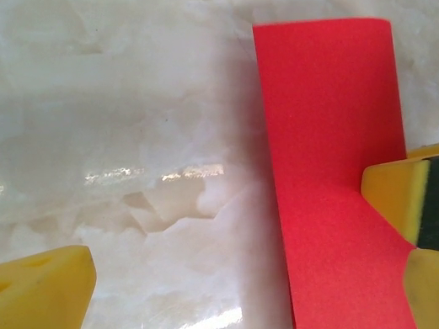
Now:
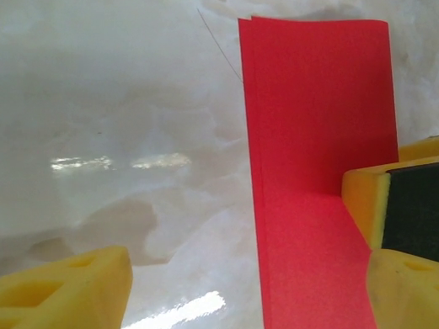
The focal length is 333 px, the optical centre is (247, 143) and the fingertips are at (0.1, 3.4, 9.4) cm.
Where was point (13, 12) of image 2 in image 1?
[114, 39]
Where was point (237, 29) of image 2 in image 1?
[253, 35]
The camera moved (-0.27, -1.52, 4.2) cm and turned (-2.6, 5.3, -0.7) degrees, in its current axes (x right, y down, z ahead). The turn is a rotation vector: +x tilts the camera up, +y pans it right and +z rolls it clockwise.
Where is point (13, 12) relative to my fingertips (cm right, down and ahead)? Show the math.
Match in image 1: (114, 39)
Lens distortion: small
With the camera's turn undone = (114, 39) rotated by (2.6, -5.3, 0.7) degrees = (76, 15)
Disparity in x = 76 - 13 = 63 px
Pixels from centre = 76 - 247 = -171 px
Depth = (focal length * move right - pixels from centre * move ahead) / disparity = (333 * (-0.27) - (-171) * 4.2) / 63 = (-89.91 - (-718.2)) / 63 = 628.29 / 63 = 10.0 cm
Right of the camera = (x - centre x) * depth / focal length = (13 - 247) * 10.0 / 333 = -7.0 cm
Down from the camera = (y - centre y) * depth / focal length = (12 - 143) * 10.0 / 333 = -3.9 cm
From the fingertips = (right, down, depth) - fingertips = (-7.0, -3.9, 10.0) - (0.1, 3.4, 9.4) = (-7.1, -7.3, 0.6) cm
Would closing now pinch that exact spot? no
